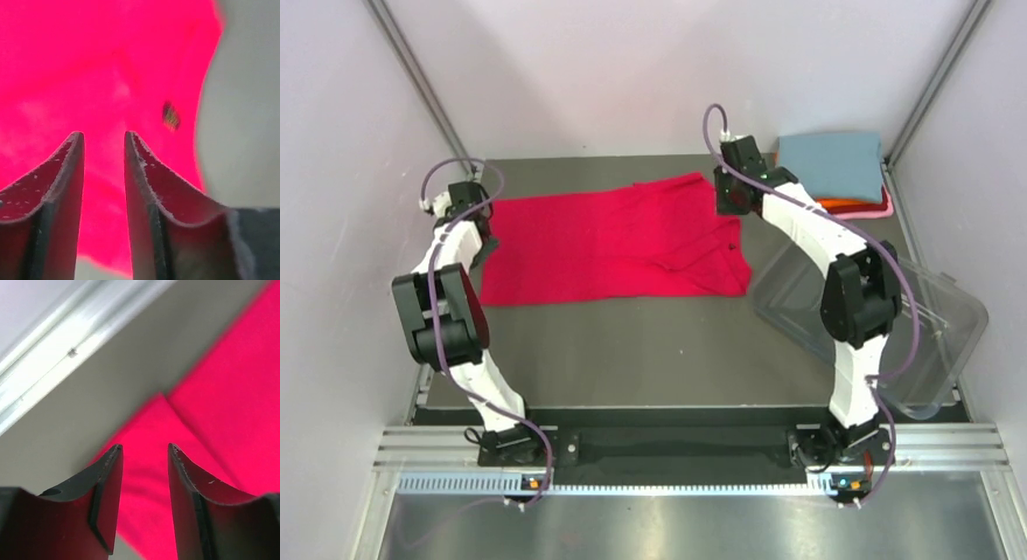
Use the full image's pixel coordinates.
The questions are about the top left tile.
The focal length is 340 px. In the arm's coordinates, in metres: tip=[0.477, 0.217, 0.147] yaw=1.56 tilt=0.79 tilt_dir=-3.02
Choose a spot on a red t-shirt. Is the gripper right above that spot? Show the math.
Red t-shirt: pixel (7, 10)
Spot straight below the gripper: (125, 102)
Offset right in the image ≈ -0.094 m
Offset up in the image ≈ 0.072 m
Image right, in the arm's axes = (cos(yaw), sin(yaw)) = (cos(1.56), sin(1.56)) = (0.011, 1.000)
Image up, in the arm's axes = (-sin(yaw), cos(yaw)) = (-1.000, 0.011)
Move = offset right × image right + offset up × image up = -0.094 × (0.011, 1.000) + 0.072 × (-1.000, 0.011) = (-0.073, -0.093) m
Goal = tip + move = (0.477, 0.217) + (-0.073, -0.093) = (0.404, 0.124) m
Distance to move = √((-0.073)² + (-0.093)²) = 0.118 m
Lined up (within 0.02 m)? 0.118 ≥ 0.02, so no
